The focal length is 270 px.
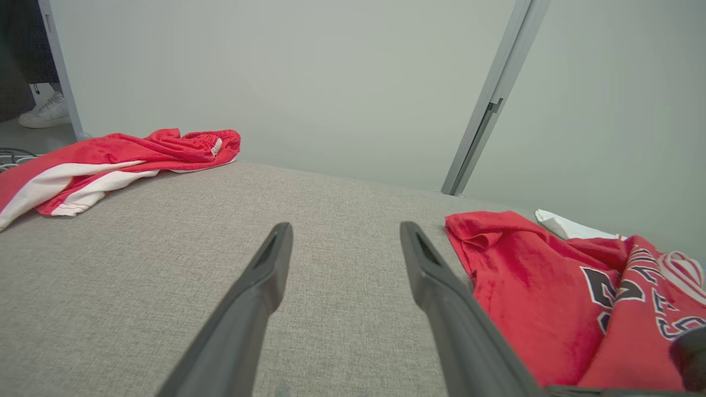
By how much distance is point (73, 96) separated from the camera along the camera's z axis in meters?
0.622

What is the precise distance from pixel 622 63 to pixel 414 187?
1.789 feet

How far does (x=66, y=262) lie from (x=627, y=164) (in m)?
1.102

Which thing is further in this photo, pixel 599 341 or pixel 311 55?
pixel 311 55

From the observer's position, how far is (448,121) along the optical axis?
655 mm

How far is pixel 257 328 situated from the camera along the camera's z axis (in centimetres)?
6.9

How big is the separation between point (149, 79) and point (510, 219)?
0.776m

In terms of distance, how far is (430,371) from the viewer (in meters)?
0.178

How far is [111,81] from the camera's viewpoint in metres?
0.606

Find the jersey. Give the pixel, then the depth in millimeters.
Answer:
(529, 287), 249 millimeters

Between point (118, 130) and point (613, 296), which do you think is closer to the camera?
point (613, 296)

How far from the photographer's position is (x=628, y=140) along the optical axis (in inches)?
26.27

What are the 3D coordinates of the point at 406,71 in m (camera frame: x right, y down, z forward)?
(0.118, -0.310, 0.599)

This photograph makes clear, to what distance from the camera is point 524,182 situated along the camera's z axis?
2.444ft

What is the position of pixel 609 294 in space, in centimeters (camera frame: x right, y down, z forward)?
(25.2, 8.2, 25.7)

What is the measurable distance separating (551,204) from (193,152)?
2.945 feet

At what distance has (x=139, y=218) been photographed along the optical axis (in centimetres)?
25.9

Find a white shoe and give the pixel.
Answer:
(46, 113)

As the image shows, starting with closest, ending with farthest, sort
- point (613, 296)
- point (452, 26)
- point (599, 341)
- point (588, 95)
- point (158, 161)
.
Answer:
point (599, 341) → point (613, 296) → point (158, 161) → point (452, 26) → point (588, 95)
